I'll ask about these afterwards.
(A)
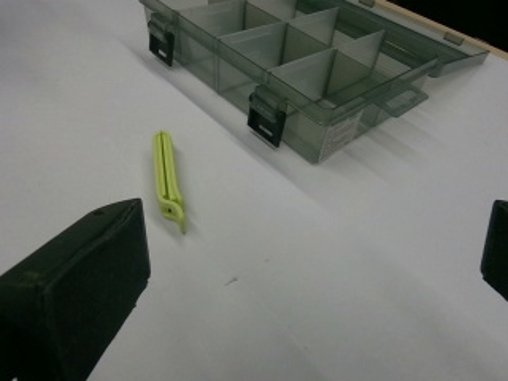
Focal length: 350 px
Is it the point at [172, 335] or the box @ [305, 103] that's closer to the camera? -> The point at [172, 335].
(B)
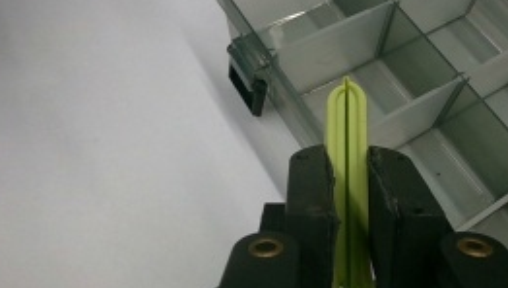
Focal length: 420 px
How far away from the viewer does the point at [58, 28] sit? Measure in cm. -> 24.2 centimetres.
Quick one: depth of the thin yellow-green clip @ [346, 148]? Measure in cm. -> 8.5 centimetres.
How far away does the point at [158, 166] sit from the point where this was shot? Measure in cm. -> 20.0 centimetres.
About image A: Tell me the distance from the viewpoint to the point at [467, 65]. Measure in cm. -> 31.8 centimetres.
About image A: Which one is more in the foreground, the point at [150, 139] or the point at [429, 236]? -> The point at [429, 236].
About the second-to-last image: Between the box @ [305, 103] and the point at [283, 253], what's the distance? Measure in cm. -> 8.1 centimetres.
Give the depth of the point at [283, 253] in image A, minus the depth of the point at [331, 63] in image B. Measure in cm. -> -3.3 centimetres.
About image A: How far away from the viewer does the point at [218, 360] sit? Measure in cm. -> 13.2 centimetres.
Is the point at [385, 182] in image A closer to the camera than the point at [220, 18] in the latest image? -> Yes.
